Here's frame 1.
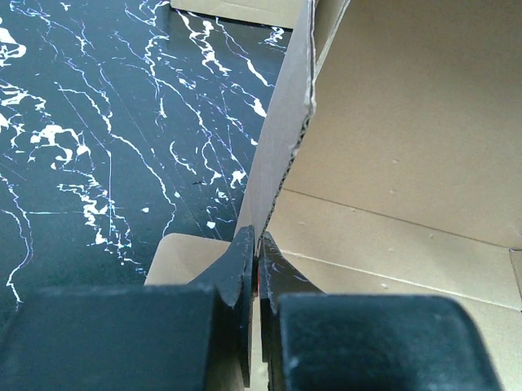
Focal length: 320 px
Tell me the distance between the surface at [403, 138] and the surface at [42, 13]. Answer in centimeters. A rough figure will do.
38 cm
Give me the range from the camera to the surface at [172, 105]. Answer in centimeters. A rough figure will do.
30 cm
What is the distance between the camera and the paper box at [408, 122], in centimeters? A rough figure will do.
21 cm
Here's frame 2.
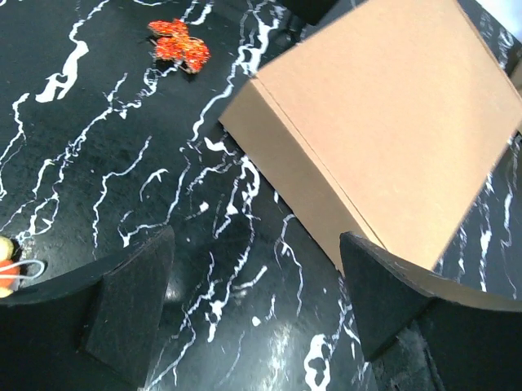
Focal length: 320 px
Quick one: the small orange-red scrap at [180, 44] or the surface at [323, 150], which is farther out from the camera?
the small orange-red scrap at [180, 44]
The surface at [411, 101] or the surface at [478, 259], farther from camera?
the surface at [478, 259]
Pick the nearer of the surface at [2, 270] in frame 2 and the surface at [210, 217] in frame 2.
the surface at [2, 270] in frame 2
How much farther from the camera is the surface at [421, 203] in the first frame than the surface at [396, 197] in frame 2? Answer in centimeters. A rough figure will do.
5 cm
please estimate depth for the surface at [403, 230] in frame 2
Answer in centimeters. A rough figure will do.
22 cm
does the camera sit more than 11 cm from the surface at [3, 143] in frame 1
yes
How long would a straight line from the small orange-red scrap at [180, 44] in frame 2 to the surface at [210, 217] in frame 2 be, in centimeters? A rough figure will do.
13 cm
